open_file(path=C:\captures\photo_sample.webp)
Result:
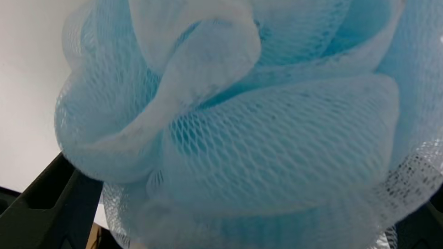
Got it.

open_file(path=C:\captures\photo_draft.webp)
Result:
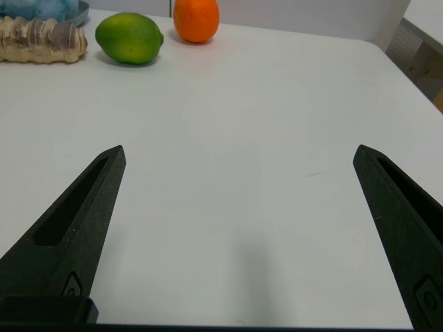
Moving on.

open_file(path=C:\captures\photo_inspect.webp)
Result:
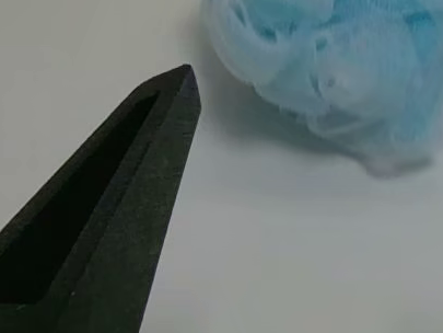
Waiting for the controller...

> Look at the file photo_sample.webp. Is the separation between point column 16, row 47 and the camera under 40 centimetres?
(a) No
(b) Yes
b
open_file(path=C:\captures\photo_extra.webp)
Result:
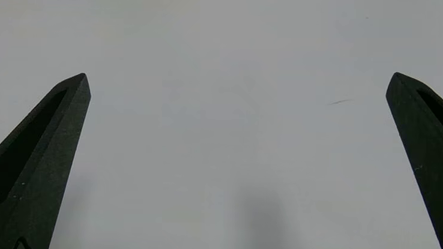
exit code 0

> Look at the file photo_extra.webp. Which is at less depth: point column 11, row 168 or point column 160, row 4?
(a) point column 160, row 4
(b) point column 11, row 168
b
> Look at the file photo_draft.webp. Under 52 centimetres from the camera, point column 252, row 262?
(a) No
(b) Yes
b
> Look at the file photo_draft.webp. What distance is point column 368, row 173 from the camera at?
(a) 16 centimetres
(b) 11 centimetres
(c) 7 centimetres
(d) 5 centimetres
b
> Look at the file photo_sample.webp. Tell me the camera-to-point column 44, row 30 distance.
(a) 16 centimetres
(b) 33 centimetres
a
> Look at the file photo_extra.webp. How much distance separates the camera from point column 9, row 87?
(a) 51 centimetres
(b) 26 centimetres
b
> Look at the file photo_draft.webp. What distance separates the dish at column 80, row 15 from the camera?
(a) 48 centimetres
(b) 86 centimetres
a
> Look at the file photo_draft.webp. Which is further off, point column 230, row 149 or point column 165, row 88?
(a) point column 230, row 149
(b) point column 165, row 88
b
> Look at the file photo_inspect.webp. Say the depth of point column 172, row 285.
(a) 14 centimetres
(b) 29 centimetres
b
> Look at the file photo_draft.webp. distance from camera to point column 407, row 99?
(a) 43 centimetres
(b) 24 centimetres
a
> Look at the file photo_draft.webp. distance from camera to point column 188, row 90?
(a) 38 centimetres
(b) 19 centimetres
a
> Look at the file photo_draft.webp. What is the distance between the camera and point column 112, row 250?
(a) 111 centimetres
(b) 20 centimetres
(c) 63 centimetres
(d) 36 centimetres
b
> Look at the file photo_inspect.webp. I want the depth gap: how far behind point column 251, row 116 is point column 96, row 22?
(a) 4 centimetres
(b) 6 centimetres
b
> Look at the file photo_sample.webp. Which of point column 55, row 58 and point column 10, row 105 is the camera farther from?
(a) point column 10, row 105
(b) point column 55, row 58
a
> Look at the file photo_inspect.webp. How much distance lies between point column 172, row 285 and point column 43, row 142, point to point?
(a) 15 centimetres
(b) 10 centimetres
b
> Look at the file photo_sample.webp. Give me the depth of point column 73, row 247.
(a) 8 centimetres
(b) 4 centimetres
a
